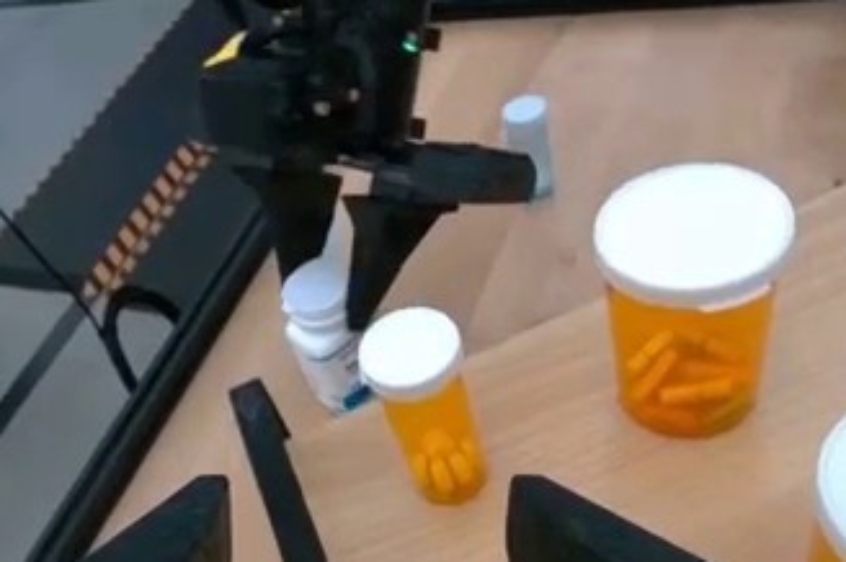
Question: Would the orange medicine bottle at <695, 222> be on the left or right hand side of a person facing the camera head-on?
Answer: left

Question: Should a planner that only sees the right half of the picture be able to grasp the orange medicine bottle at <695, 222>?
Answer: yes

